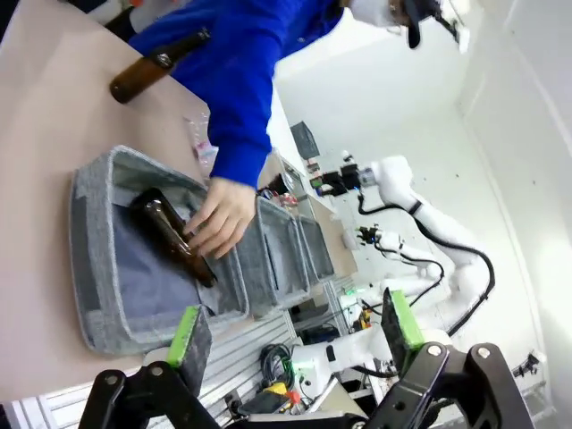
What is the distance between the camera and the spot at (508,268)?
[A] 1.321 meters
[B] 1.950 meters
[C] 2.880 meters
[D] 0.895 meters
[C] 2.880 meters
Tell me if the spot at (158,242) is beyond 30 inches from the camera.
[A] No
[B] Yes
[A] No
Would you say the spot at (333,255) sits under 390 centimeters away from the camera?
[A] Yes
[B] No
[A] Yes
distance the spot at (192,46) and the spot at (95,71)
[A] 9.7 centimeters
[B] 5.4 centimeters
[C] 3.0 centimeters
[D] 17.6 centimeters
[D] 17.6 centimeters
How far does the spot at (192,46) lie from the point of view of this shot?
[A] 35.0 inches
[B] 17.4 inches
[B] 17.4 inches
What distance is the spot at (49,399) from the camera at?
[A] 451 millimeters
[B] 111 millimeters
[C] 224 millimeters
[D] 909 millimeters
[C] 224 millimeters
